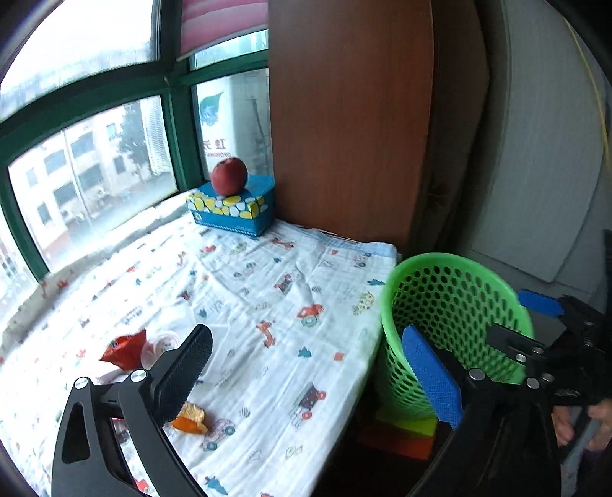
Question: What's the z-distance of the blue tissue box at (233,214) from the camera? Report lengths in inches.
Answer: 19.3

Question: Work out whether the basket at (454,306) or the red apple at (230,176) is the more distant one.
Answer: red apple

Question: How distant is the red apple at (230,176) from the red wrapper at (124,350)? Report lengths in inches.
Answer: 15.7

